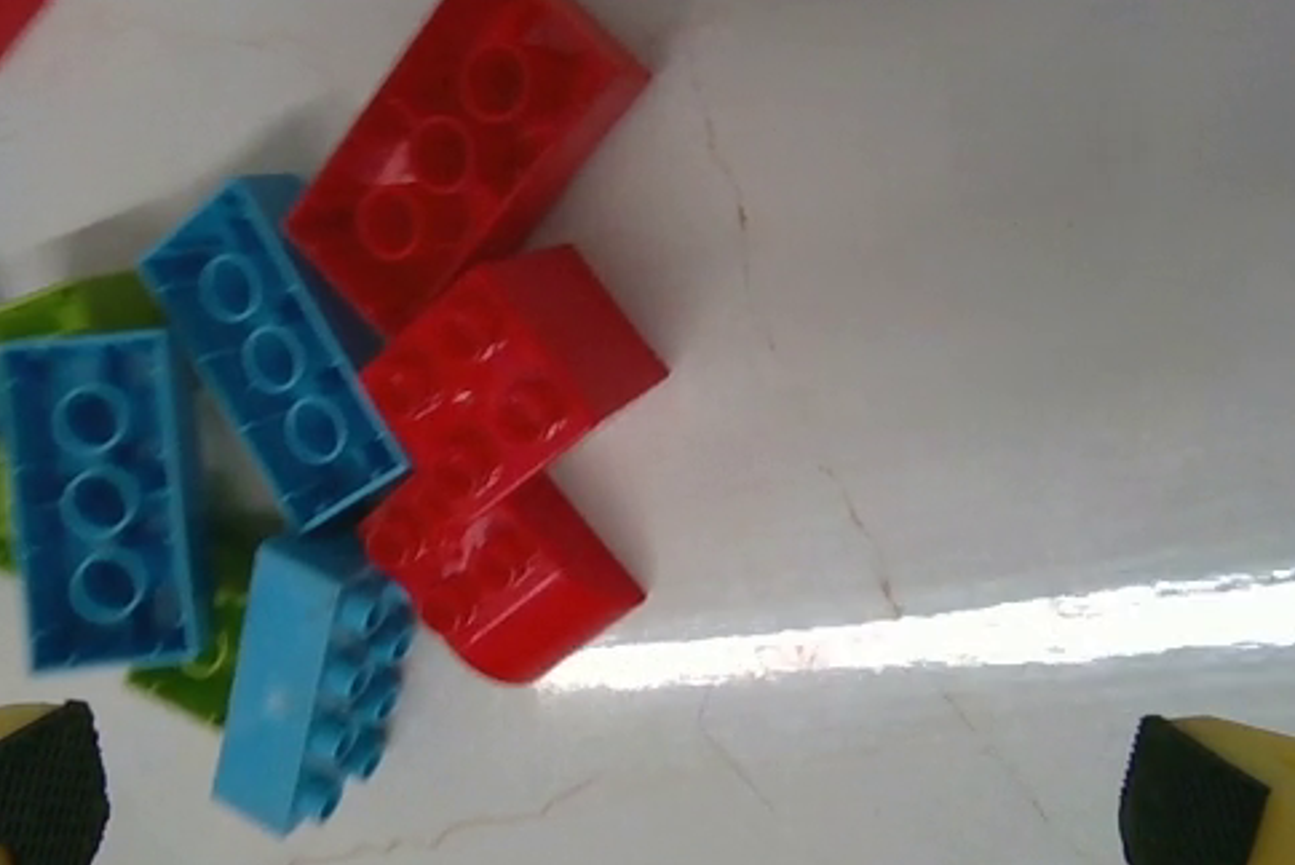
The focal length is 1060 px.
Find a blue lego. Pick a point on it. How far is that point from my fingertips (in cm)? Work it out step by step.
Where the fingertips would meet: at (614, 764), depth ~ 9.4 cm
Blue lego: at (327, 630), depth ~ 20.0 cm
Forward = object depth - fingertip depth = 20.0 - 9.4 = 10.6 cm
Right of the fingertips ~ -5.3 cm
Down from the fingertips ~ 1.3 cm
Straight-line distance = sqrt(forward**2 + right**2 + down**2) = sqrt(10.6**2 + (-5.3)**2 + 1.3**2) = 11.9 cm
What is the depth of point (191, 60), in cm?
22.1
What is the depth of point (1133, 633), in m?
0.176
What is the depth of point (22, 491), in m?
0.199
